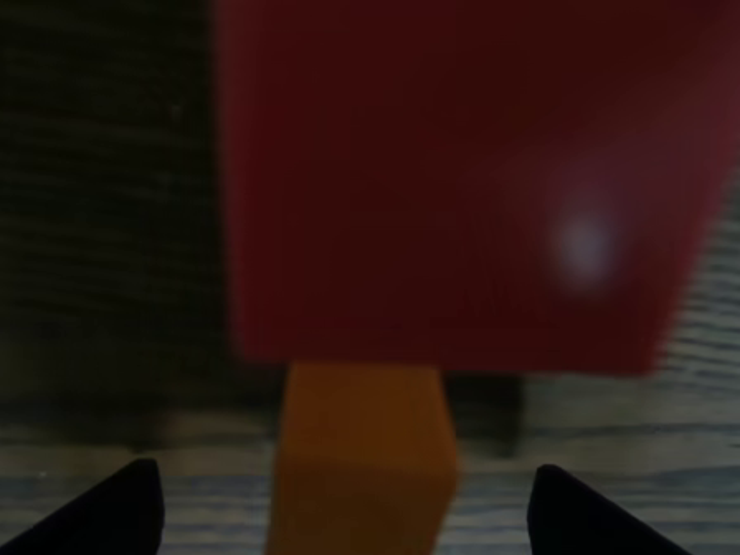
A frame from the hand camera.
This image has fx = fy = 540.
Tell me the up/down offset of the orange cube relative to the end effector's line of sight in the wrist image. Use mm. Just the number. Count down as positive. -22
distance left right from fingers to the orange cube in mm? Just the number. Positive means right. 4
